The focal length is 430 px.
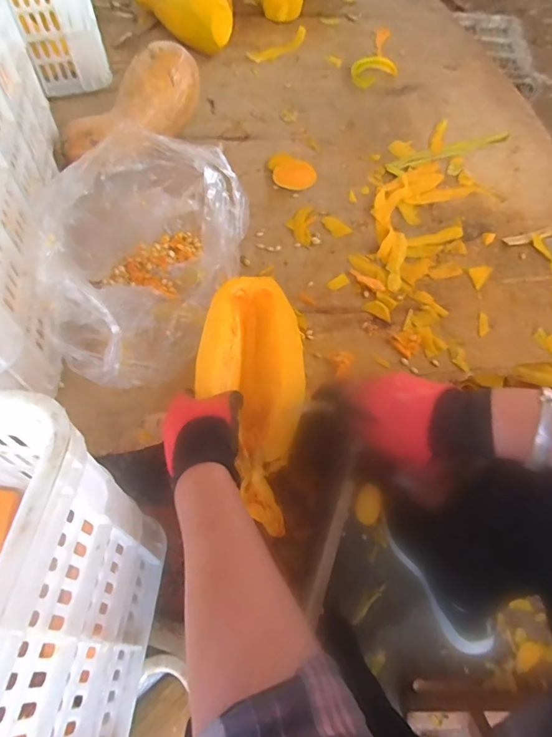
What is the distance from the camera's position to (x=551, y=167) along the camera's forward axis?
789 mm

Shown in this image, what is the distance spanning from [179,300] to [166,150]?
19.1 cm

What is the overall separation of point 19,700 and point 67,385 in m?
0.34

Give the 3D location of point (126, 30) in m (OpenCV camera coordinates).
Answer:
(-0.329, -0.745, 0.951)

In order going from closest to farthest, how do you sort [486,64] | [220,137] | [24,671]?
[24,671] < [220,137] < [486,64]

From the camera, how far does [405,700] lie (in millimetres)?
668

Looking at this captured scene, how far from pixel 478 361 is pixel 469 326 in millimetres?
57

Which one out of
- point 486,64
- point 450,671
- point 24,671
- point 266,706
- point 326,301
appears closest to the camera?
point 266,706

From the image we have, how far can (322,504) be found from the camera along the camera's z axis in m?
0.72

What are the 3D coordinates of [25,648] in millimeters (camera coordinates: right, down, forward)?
(-156, 174, 269)

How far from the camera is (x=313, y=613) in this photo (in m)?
0.47

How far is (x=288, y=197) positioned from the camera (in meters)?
0.71

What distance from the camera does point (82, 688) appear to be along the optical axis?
1.136 feet

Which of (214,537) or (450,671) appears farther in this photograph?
(450,671)

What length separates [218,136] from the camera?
0.80 m

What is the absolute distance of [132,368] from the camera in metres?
0.50

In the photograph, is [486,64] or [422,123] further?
[486,64]

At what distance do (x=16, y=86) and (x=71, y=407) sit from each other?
405mm

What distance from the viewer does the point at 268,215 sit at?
2.270 ft

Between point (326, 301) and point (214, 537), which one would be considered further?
point (326, 301)

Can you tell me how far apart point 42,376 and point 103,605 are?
0.27 meters

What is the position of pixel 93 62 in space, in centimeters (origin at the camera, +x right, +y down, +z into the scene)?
(-34.2, -57.5, 80.9)

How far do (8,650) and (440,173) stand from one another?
831mm
